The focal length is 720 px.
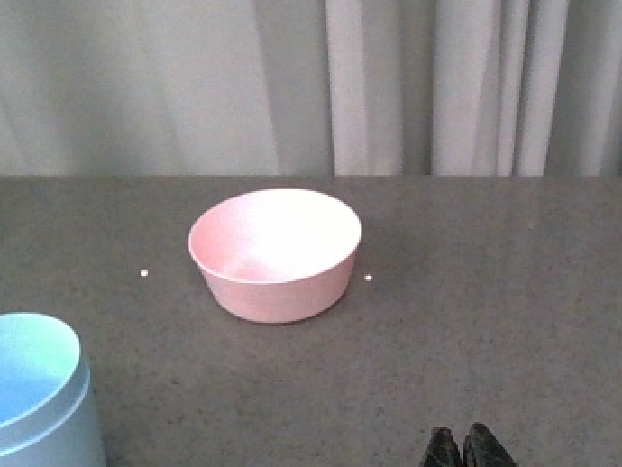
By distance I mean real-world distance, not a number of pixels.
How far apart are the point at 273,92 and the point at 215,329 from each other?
0.777ft

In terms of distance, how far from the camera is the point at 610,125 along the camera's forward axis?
63.4 cm

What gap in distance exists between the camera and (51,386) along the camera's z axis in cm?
37.8

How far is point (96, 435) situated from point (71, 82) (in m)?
0.41

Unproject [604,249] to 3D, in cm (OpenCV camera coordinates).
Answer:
(23.4, 1.2, 55.1)

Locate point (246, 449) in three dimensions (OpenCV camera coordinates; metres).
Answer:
(-0.036, 0.122, 0.405)

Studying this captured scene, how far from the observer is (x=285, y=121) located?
0.66 m

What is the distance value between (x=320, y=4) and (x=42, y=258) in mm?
302

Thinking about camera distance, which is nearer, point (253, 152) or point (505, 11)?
point (505, 11)

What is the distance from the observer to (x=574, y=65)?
61.1cm

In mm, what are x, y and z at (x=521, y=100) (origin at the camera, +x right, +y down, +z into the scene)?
(183, -116, 616)

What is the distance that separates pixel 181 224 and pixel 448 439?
0.55 meters

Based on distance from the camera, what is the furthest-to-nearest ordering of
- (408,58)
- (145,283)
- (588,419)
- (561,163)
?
(561,163)
(408,58)
(145,283)
(588,419)

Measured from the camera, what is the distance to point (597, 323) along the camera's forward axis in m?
0.47

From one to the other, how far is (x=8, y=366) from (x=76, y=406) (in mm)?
58

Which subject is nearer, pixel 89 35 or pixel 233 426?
pixel 233 426

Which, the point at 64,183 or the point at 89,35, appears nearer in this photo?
the point at 89,35

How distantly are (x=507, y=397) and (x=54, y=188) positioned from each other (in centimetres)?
46.7

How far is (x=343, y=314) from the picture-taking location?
503mm

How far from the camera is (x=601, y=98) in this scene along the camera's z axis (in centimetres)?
62.2

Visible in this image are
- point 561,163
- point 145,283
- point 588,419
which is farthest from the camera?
point 561,163

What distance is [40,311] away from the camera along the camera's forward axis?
0.53 metres

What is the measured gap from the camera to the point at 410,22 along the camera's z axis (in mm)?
607
